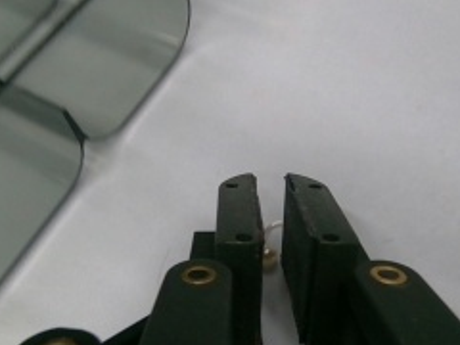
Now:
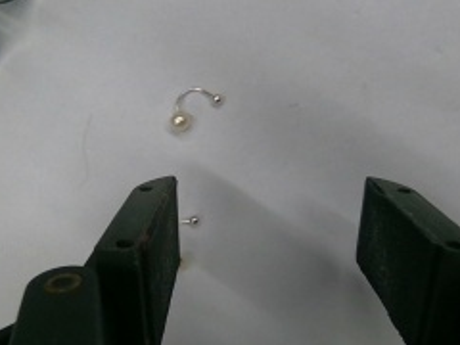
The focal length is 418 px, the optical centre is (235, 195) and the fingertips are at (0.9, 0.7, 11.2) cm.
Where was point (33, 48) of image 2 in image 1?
[116, 183]
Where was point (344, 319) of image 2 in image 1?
out of view
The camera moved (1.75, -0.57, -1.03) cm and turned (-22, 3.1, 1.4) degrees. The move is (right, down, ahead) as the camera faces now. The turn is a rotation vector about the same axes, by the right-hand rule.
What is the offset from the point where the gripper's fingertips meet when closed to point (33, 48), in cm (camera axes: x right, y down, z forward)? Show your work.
In image 1: (116, 183)
Lens distortion: small
Without the rotation = (116, 183) rotated by (22, -3.1, -1.4) degrees = (76, 14)
Parallax in x = 76 - 33 = 43 px
Pixels from centre = 76 - 235 = -159 px
Depth = (focal length * move right - pixels from centre * move ahead) / parallax = (418 * 1.75 - (-159) * (-1.03)) / 43 = (731.5 - 163.77) / 43 = 567.73 / 43 = 13.2 cm
Right of the camera = (x - centre x) * depth / focal length = (33 - 235) * 13.2 / 418 = -6.4 cm
Down from the camera = (y - centre y) * depth / focal length = (48 - 195) * 13.2 / 418 = -4.6 cm
From the fingertips = (right, down, depth) - fingertips = (-6.4, -4.6, 13.2) - (0.9, 0.7, 11.2) = (-7.3, -5.3, 2.0) cm
Between the fingers? no
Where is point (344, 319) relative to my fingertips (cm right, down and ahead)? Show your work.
In image 1: out of view, so can't triangulate
Depth by eye: about 11.9 cm
Right of the camera = (x - centre x) * depth / focal length = (344 - 235) * 11.9 / 418 = 3.1 cm
Down from the camera = (y - centre y) * depth / focal length = (319 - 195) * 11.9 / 418 = 3.5 cm
From the fingertips = (right, down, depth) - fingertips = (3.1, 3.5, 11.9) - (0.9, 0.7, 11.2) = (2.2, 2.8, 0.7) cm
Between the fingers? no
